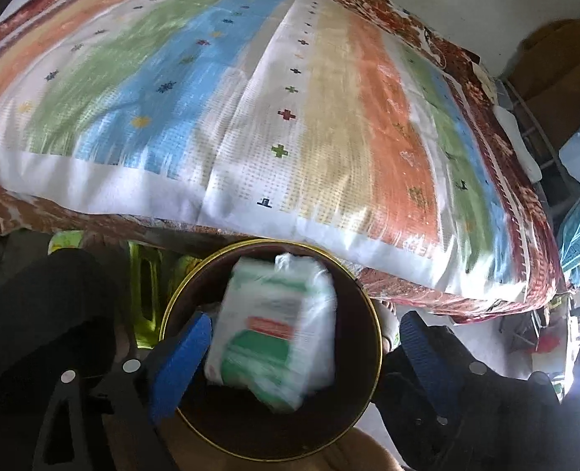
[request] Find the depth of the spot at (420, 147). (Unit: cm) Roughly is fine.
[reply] 37
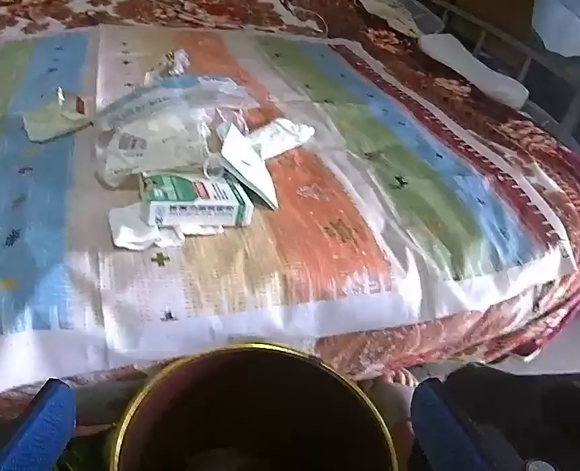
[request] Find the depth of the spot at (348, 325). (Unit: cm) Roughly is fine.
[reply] 41
